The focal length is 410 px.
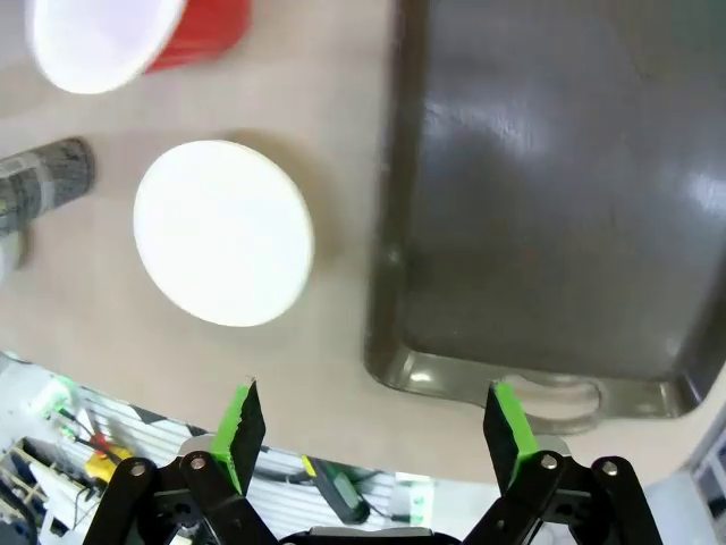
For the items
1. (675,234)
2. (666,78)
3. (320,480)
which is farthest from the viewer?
(320,480)

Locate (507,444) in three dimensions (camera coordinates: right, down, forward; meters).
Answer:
(0.038, 0.045, 0.103)

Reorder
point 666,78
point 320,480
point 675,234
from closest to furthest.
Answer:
1. point 666,78
2. point 675,234
3. point 320,480

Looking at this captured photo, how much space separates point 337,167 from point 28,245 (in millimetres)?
331

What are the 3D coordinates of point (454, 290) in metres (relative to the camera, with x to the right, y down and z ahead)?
(0.057, 0.006, 0.268)

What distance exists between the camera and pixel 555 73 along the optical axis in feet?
0.65

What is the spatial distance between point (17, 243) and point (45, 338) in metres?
0.12

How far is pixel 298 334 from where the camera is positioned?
0.997 ft

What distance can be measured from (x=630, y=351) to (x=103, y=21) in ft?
1.27

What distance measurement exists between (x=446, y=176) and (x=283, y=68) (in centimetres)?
11.9

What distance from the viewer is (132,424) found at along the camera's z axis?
625 millimetres

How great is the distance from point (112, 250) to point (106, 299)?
0.178ft

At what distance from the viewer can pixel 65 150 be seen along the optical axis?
23.4 centimetres

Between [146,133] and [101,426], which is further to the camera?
[101,426]

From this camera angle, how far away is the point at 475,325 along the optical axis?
277 millimetres

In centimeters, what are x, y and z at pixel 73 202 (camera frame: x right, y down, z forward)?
(-25.2, -6.7, 28.4)

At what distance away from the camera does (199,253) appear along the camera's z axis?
9.22 inches

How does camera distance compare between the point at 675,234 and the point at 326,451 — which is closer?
the point at 675,234

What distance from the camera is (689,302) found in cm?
24.5

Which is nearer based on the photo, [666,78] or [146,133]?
[666,78]

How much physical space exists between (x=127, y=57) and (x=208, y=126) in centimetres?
11.4

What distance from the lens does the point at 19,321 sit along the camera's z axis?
367mm

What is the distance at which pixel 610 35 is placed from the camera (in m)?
0.18
